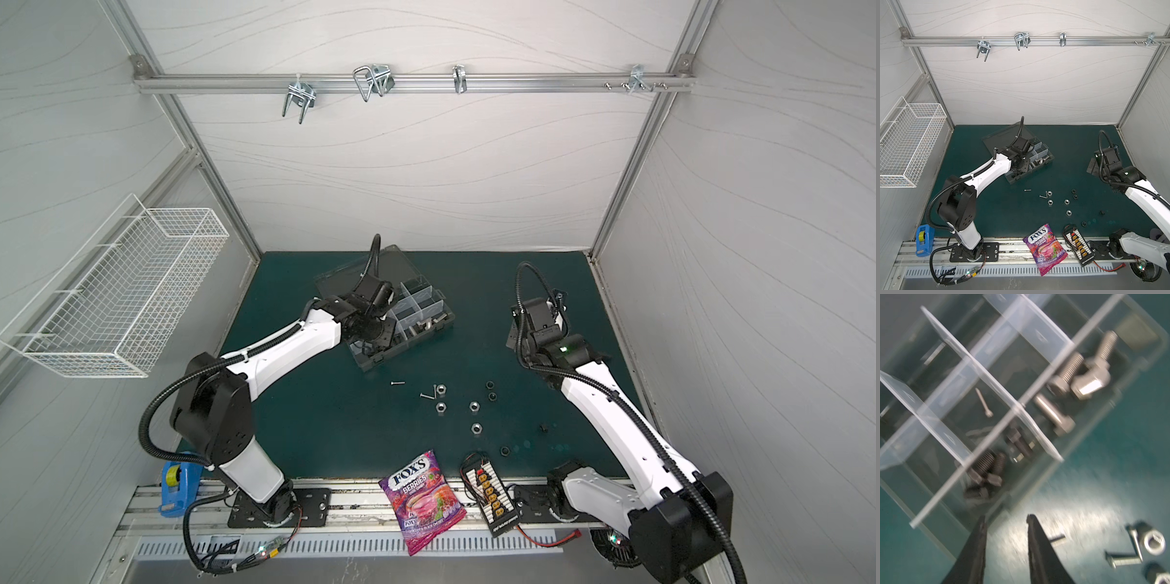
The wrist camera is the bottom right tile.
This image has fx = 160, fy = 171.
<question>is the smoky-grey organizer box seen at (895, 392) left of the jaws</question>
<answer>yep</answer>
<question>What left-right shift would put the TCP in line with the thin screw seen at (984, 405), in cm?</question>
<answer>2.5 cm to the left</answer>
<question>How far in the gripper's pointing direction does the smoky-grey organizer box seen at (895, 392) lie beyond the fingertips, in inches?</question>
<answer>3.6 in</answer>
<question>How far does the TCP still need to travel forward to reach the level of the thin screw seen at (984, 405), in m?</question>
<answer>0.132 m</answer>
